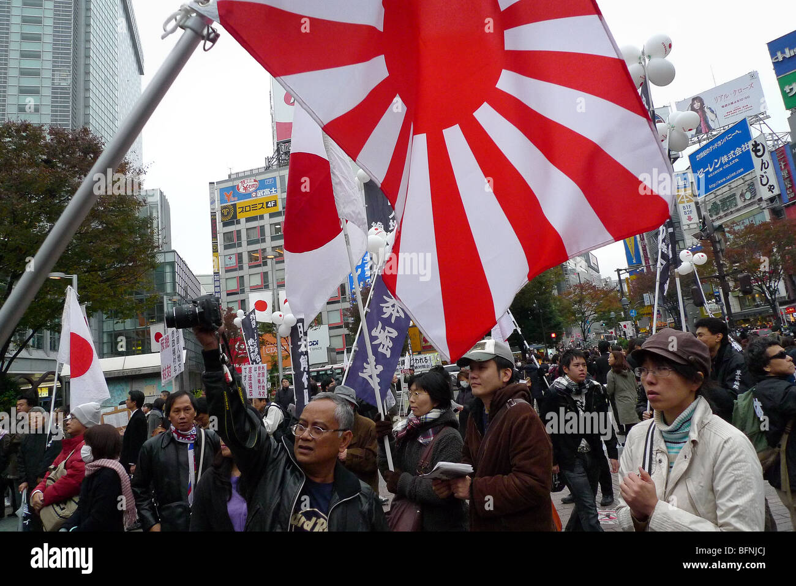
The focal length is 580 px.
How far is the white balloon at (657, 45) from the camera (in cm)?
550.4
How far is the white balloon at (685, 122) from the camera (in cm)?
669.9
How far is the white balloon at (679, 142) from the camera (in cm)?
585.9
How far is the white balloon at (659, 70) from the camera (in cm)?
546.5
